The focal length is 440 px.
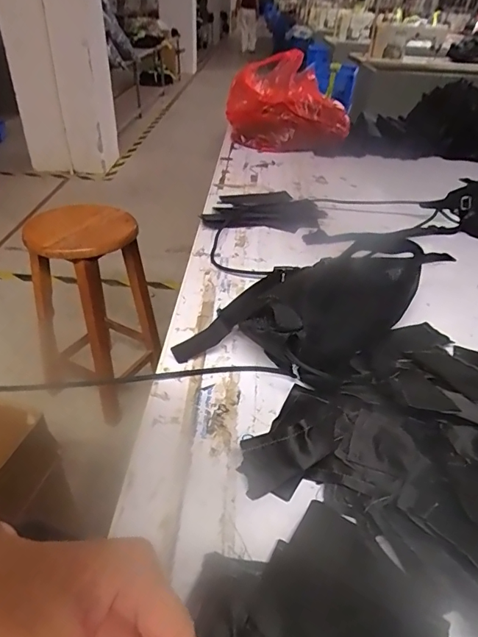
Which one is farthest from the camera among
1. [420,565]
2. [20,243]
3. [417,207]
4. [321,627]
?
[20,243]

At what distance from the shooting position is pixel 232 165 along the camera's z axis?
1120mm

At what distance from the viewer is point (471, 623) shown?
289 millimetres

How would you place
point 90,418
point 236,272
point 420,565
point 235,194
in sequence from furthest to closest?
point 90,418 > point 235,194 > point 236,272 > point 420,565

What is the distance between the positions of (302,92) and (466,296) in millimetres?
794

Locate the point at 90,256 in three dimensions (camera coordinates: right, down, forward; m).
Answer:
(-0.372, -0.155, 1.089)

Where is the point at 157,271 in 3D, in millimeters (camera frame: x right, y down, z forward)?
(-454, -263, 2413)

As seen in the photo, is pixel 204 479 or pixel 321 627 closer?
pixel 321 627

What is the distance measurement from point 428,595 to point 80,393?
1.29 m

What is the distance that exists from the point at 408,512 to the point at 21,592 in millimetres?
258

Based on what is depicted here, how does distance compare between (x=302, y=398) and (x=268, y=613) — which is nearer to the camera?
(x=268, y=613)

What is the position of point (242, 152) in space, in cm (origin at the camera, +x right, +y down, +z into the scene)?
(0.9, -46.0, 120.9)

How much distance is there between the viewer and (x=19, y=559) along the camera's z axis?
0.639 ft

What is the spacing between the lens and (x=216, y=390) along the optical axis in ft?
1.51

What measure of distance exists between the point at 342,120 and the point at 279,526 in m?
1.19

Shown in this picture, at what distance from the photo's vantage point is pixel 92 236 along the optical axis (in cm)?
110.5

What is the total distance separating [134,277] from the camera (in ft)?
4.12

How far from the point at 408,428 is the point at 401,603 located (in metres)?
0.14

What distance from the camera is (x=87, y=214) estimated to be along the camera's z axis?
114.0 centimetres

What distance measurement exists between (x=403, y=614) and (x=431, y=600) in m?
0.02

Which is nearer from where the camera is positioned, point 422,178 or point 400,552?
point 400,552

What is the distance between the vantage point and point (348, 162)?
1135 millimetres

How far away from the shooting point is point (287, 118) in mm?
1211
